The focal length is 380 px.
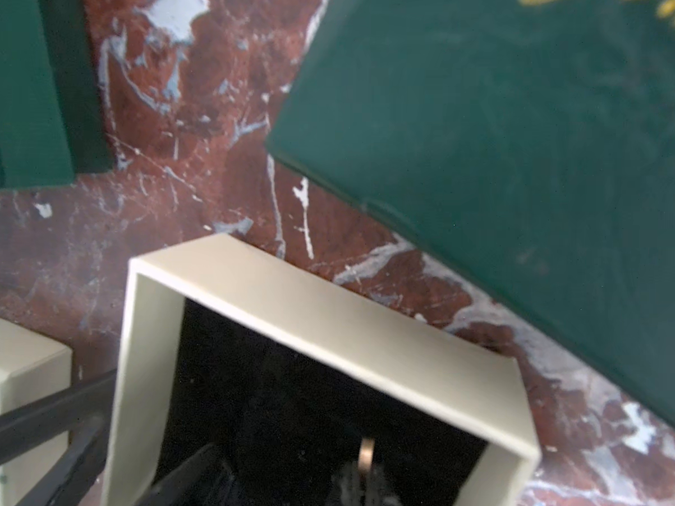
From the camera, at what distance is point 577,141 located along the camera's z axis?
0.160ft

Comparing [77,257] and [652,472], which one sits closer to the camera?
[652,472]

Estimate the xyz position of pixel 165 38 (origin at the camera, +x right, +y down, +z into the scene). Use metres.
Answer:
(-0.046, -0.053, 0.106)

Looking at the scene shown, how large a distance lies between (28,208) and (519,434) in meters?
0.158

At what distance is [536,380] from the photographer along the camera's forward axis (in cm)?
9.2

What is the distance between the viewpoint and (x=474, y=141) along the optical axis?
5.3 cm

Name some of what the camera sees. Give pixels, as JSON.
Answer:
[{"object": "thin gold ring", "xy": [367, 451]}, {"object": "lift-off lid box", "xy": [316, 298]}]

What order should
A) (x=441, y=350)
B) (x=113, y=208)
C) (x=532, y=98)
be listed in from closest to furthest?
(x=532, y=98) → (x=441, y=350) → (x=113, y=208)

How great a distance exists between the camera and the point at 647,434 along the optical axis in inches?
3.41

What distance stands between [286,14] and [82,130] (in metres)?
0.062

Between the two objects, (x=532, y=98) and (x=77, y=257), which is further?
(x=77, y=257)

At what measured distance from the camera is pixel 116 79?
11.3 centimetres

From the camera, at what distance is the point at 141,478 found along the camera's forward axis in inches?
4.24

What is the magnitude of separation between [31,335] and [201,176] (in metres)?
0.092

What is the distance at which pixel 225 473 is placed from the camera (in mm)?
102

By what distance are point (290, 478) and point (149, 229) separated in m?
0.080

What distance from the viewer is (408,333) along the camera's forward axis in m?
0.089

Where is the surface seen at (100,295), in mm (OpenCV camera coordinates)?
(-79, 13, 131)
